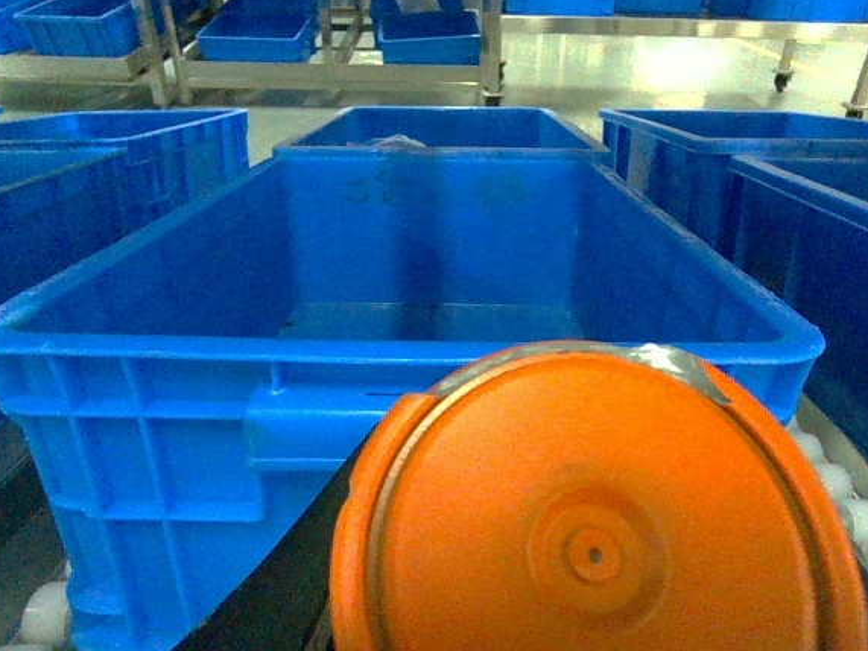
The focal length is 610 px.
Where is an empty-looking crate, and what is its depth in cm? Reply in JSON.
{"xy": [198, 373], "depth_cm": 21.8}
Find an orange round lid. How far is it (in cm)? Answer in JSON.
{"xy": [576, 495], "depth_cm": 6.5}
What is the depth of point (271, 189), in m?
0.56
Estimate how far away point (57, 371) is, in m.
0.21
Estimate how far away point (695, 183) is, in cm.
67.2
